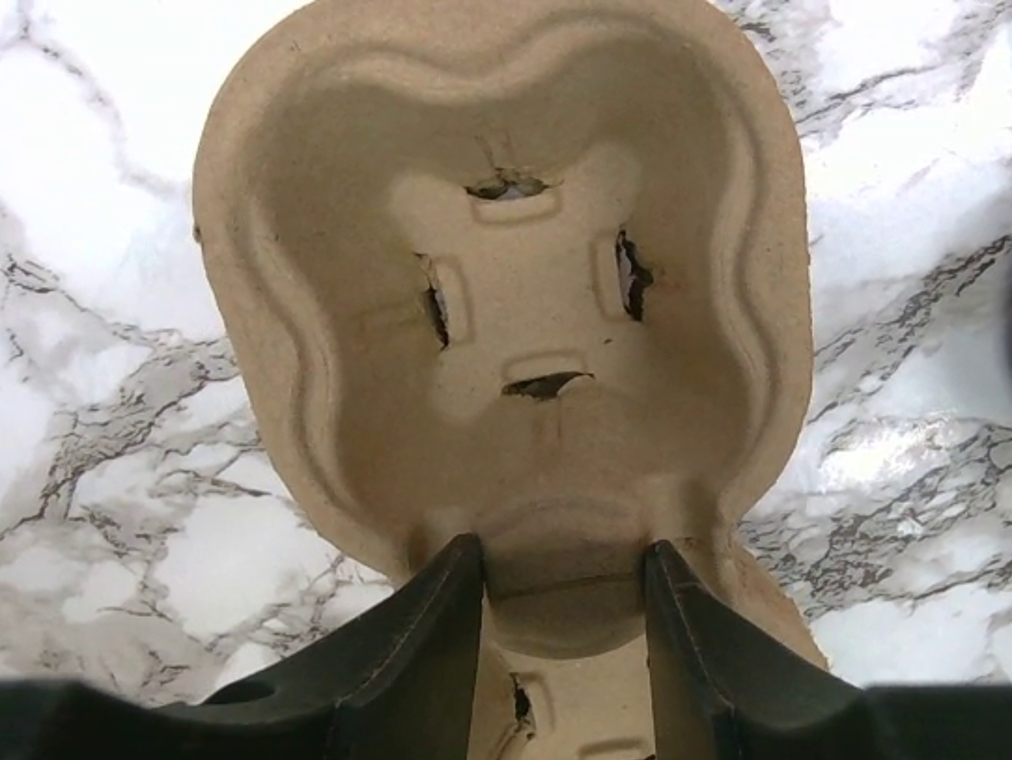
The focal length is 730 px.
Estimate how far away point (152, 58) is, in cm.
17.9
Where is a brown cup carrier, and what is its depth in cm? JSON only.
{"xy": [506, 234], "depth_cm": 17.0}
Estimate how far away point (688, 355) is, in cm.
16.1
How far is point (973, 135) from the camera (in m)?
0.19
